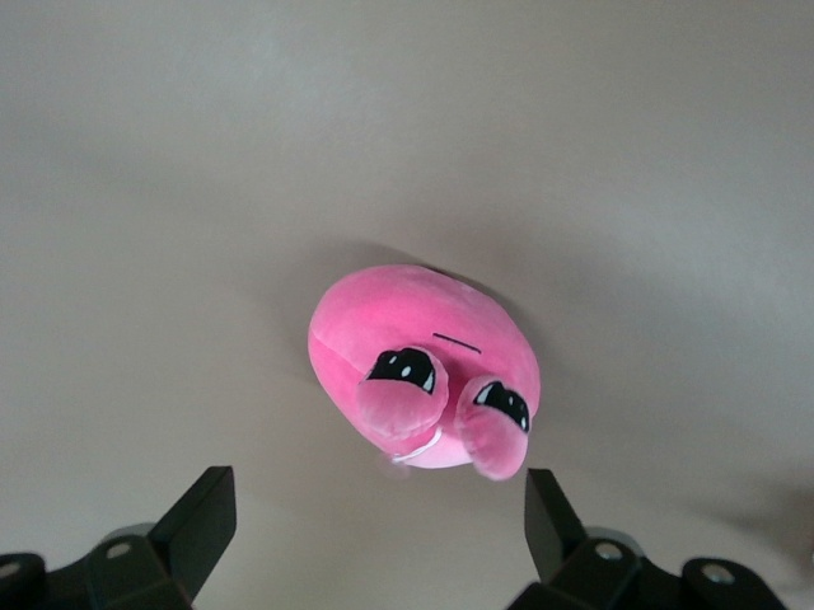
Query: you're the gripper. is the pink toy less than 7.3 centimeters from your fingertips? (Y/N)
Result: N
